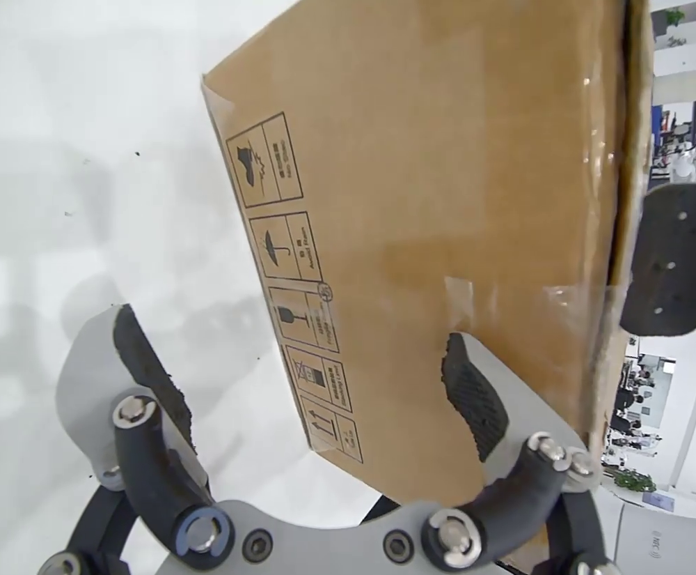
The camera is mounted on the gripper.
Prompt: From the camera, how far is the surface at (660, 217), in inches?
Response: 5.0 in

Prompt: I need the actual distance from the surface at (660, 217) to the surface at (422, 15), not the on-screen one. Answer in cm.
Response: 11.2 cm

